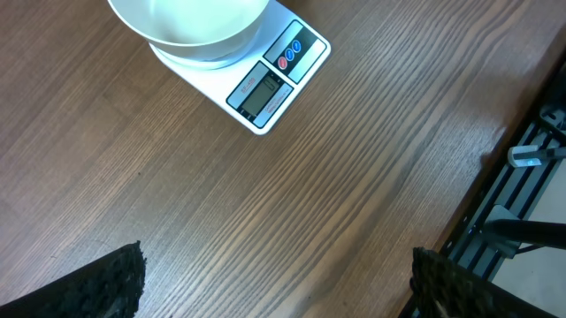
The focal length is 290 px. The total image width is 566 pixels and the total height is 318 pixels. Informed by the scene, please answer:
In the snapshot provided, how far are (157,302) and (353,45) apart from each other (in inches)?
15.77

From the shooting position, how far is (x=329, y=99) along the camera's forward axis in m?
0.372

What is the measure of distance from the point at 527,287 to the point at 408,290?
152mm

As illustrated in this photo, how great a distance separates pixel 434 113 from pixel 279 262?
0.278m

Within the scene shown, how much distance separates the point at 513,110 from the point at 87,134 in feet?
1.819

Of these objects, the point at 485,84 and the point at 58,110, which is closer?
the point at 58,110

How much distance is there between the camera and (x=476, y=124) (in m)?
0.381

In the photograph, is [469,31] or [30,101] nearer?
[30,101]

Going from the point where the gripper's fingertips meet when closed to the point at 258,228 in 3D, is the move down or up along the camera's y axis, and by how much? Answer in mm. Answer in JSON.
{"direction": "down", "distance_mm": 48}

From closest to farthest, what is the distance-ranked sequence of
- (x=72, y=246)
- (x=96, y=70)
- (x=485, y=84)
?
(x=72, y=246) < (x=96, y=70) < (x=485, y=84)

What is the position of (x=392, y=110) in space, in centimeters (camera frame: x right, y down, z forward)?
(14.2, -6.4, 37.6)

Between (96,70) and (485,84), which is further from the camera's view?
(485,84)

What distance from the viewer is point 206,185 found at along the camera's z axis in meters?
0.346

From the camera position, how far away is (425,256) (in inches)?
3.59

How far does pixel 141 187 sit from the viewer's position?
0.341 meters

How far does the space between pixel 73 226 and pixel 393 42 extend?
0.464m

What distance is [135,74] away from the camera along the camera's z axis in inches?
14.13

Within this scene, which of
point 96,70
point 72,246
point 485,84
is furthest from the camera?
point 485,84

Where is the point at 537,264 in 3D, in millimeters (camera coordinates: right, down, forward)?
(319, 132, 357)

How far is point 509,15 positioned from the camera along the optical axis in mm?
408

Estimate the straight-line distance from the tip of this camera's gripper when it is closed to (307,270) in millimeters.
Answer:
266

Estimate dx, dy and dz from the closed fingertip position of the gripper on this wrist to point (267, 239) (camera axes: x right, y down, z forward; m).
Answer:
(-0.019, 0.062, 0.247)

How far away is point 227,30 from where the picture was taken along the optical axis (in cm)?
33.5

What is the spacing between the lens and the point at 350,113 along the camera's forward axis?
371 mm

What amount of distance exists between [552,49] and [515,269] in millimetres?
314

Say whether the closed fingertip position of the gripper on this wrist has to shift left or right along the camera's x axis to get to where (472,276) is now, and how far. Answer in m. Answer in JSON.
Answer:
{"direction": "right", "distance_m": 0.050}

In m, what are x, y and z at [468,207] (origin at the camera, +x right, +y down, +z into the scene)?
(0.233, 0.060, 0.360)
